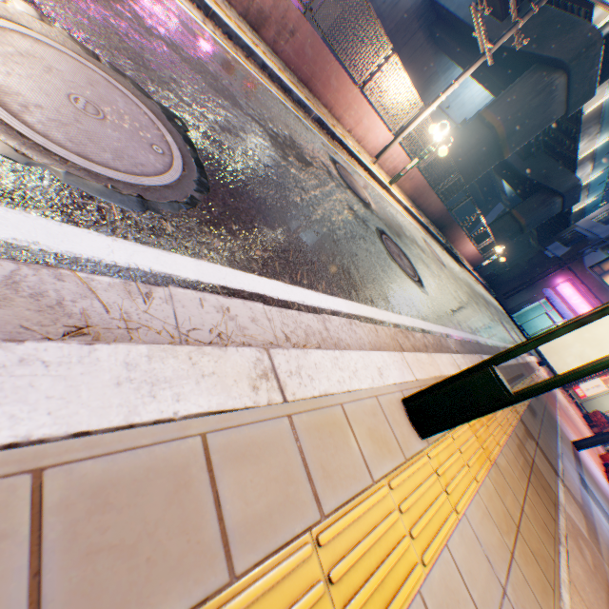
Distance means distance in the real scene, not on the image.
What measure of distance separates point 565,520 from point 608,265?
107 ft

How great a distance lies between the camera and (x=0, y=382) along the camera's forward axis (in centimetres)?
59

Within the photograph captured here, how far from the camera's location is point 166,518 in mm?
661

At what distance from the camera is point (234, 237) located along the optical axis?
1910 mm

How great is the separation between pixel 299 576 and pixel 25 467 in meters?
0.68

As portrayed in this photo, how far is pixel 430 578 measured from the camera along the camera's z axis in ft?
3.74

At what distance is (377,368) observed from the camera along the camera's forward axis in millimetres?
1815

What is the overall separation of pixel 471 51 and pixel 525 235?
45.1 m

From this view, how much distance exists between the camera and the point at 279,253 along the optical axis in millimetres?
2225

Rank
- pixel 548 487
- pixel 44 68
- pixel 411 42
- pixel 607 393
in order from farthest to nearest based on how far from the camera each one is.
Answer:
1. pixel 607 393
2. pixel 411 42
3. pixel 548 487
4. pixel 44 68

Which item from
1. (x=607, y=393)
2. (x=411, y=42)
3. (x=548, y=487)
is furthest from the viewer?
(x=607, y=393)

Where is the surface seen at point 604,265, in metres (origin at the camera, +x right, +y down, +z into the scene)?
(25.23, -3.32, 25.59)

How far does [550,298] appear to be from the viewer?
87.3 feet

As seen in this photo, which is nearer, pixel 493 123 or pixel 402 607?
pixel 402 607

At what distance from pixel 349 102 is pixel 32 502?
1101 cm

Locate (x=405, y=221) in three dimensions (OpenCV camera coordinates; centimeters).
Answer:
(336, -276, 1009)

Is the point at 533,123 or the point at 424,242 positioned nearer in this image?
the point at 424,242

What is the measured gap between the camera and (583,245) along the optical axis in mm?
26125

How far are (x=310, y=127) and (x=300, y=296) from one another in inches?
235

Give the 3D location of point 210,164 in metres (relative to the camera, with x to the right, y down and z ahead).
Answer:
(-0.69, -1.03, 2.24)

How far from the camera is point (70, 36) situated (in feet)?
6.10

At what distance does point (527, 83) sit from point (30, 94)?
779 inches

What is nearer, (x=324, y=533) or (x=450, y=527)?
(x=324, y=533)
